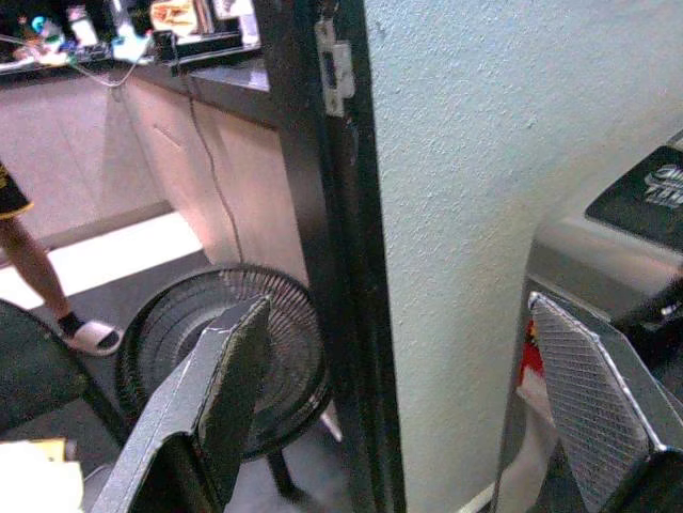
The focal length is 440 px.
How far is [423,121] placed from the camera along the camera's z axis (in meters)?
0.36

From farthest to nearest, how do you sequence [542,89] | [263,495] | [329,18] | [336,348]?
[263,495] > [336,348] > [542,89] > [329,18]

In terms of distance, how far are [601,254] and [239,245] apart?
922mm

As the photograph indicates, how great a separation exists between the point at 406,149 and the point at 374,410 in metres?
0.34

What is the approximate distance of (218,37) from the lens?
0.94 metres

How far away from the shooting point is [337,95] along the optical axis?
332 mm

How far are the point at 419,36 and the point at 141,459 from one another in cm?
33.2

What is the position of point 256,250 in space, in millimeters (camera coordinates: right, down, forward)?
(-214, -10, 960)

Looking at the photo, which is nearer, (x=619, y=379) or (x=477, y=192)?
(x=619, y=379)

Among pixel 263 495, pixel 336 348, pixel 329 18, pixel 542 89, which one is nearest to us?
pixel 329 18

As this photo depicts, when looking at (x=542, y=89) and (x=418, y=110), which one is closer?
(x=418, y=110)

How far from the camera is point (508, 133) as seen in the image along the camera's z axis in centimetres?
42.9

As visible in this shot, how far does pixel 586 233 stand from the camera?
0.964 feet

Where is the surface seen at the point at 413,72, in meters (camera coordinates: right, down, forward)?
(0.046, -0.141, 0.332)

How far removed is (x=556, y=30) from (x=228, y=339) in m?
0.45

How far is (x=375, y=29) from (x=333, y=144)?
96 millimetres

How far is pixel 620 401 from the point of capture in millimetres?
72

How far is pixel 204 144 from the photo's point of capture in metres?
1.00

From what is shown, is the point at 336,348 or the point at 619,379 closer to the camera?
the point at 619,379

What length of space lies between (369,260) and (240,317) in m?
0.32

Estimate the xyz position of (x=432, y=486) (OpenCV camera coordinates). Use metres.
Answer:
(0.123, 0.360, 0.670)

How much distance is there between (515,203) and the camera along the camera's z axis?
0.48 metres

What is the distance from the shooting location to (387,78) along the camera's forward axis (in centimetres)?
32.2
